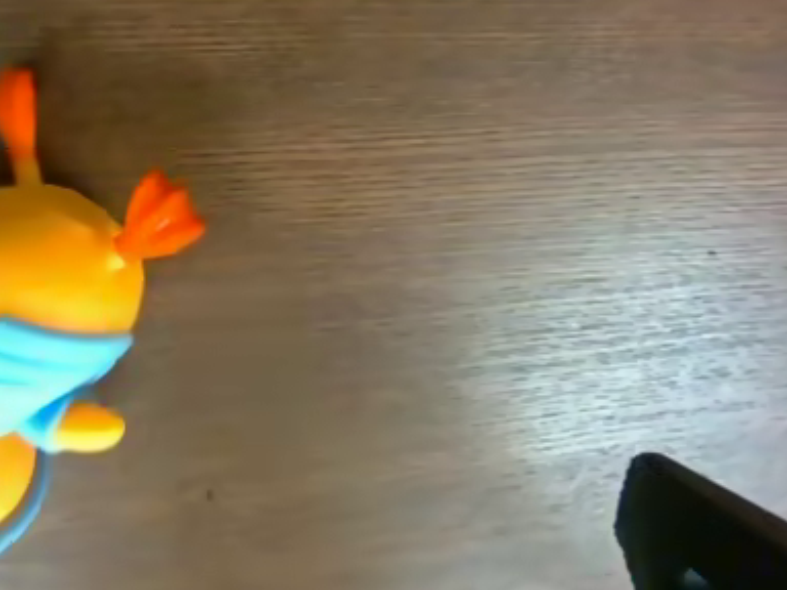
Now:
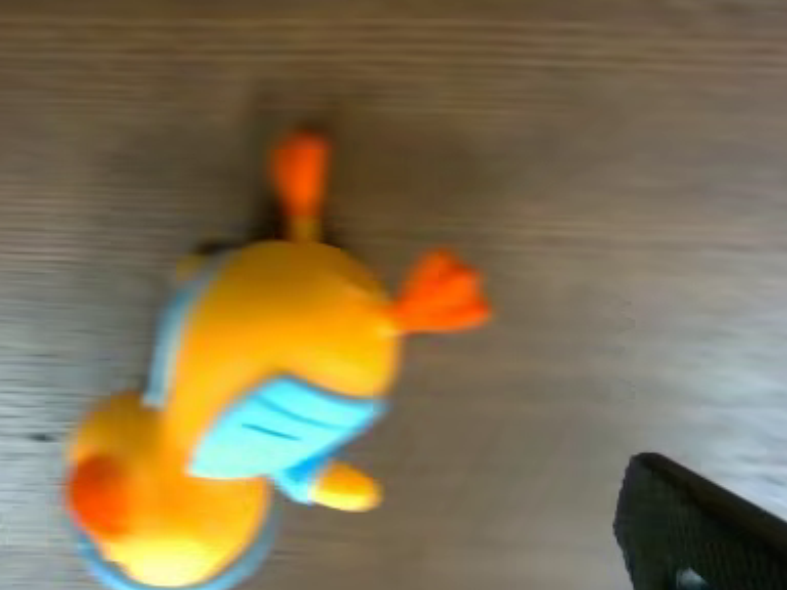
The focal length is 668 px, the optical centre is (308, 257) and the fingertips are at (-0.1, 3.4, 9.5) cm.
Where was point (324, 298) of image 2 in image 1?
[43, 235]
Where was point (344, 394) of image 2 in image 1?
[73, 331]
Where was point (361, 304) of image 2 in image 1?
[89, 239]
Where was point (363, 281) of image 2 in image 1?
[94, 219]
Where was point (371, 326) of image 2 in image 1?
[100, 260]
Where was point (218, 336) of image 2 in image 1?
out of view
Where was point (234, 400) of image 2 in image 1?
out of view
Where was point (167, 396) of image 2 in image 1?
out of view
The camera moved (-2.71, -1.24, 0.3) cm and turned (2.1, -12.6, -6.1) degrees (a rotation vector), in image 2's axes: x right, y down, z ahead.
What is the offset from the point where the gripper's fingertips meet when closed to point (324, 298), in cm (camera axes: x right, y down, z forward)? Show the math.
Same point in image 1: (43, 235)
Lens distortion: small
Corrected for the turn = (43, 235) rotated by (-2.1, 12.6, 6.1) degrees = (204, 241)
Parallax in x = 204 - 324 = -120 px
Pixels from centre = 204 - 308 = -104 px
Depth = (focal length * move right - pixels from centre * move ahead) / parallax = (668 * (-2.71) - (-104) * 0.3) / (-120) = (-1810.28 - (-31.2)) / (-120) = -1779.08 / (-120) = 14.8 cm
Right of the camera = (x - centre x) * depth / focal length = (324 - 308) * 14.8 / 668 = 0.4 cm
Down from the camera = (y - centre y) * depth / focal length = (298 - 257) * 14.8 / 668 = 0.9 cm
From the fingertips = (right, down, depth) - fingertips = (0.4, 0.9, 14.8) - (-0.1, 3.4, 9.5) = (0.5, -2.5, 5.3) cm
Would the fingertips close on that exact spot? no
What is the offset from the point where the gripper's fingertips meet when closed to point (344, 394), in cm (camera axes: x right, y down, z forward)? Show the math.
Same point in image 1: (73, 331)
Lens distortion: small
Corrected for the turn = (73, 331) rotated by (-2.1, 12.6, 6.1) degrees = (220, 335)
Parallax in x = 220 - 344 = -124 px
Pixels from centre = 220 - 308 = -88 px
Depth = (focal length * move right - pixels from centre * move ahead) / parallax = (668 * (-2.71) - (-88) * 0.3) / (-124) = (-1810.28 - (-26.4)) / (-124) = -1783.88 / (-124) = 14.4 cm
Right of the camera = (x - centre x) * depth / focal length = (344 - 308) * 14.4 / 668 = 0.8 cm
Down from the camera = (y - centre y) * depth / focal length = (394 - 257) * 14.4 / 668 = 3.0 cm
From the fingertips = (right, down, depth) - fingertips = (0.8, 3.0, 14.4) - (-0.1, 3.4, 9.5) = (0.9, -0.4, 4.9) cm
Would the fingertips close on that exact spot? no
